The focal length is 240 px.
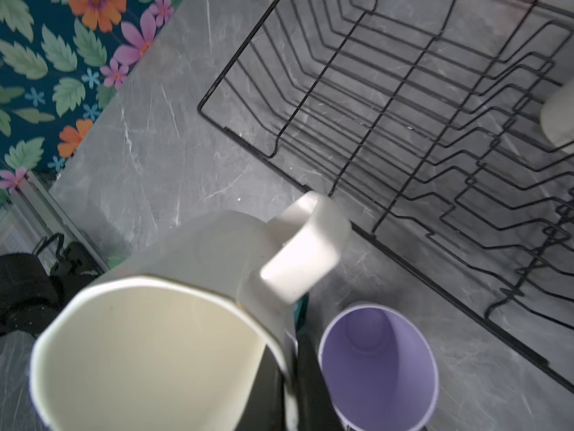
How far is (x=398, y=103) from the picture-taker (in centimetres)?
34.6

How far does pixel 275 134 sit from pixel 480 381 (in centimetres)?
39.0

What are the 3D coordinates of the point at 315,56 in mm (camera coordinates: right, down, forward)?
(47, -243, 390)

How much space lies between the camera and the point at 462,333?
28.7cm

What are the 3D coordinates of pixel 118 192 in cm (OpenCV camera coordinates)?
(-31.3, -4.0, 44.0)

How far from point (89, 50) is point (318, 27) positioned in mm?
457

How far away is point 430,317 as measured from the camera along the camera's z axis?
297 mm

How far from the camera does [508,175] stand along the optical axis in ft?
0.985

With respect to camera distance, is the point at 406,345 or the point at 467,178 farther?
the point at 467,178

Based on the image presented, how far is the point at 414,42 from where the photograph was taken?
35.8 cm

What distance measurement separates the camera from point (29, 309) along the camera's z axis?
0.941ft

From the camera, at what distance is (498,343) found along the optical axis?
0.278 metres

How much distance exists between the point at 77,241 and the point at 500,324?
2.095 feet

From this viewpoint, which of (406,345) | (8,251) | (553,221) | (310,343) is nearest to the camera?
(310,343)

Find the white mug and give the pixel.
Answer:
(149, 355)

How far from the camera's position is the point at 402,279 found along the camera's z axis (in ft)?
1.015

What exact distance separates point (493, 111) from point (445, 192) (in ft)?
0.388

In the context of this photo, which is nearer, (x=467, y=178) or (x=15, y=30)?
(x=467, y=178)

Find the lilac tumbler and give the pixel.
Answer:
[376,366]
